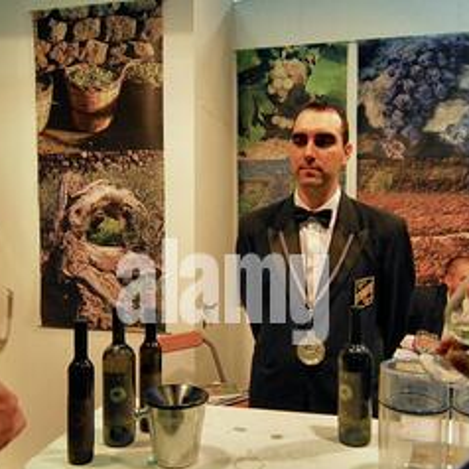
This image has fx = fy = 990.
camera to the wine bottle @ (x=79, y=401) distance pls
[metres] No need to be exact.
2.10 metres
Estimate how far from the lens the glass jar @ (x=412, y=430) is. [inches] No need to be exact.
81 inches
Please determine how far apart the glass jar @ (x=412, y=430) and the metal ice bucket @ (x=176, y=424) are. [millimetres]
491 millimetres
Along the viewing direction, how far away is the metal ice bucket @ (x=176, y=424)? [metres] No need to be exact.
2.05 metres
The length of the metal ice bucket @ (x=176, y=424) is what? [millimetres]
172 millimetres
